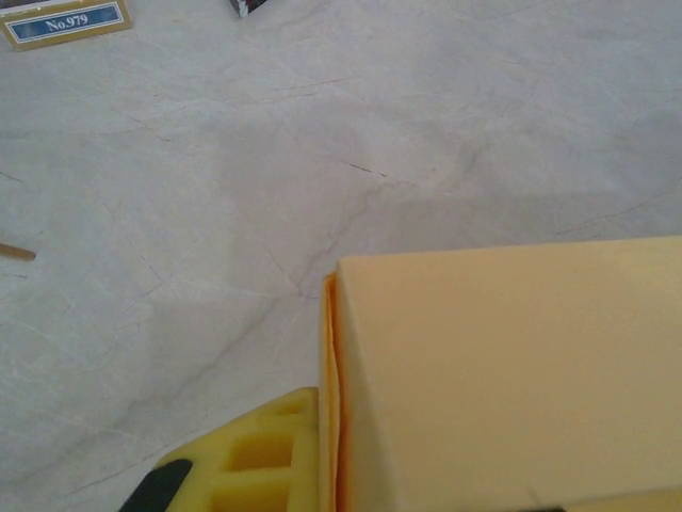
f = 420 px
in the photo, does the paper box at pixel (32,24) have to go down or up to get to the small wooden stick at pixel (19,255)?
down

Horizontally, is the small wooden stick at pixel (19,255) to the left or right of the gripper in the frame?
left

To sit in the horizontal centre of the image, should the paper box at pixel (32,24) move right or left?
right

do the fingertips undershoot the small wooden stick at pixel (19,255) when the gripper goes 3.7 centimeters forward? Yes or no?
yes

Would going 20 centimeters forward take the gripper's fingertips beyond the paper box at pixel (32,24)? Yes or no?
yes

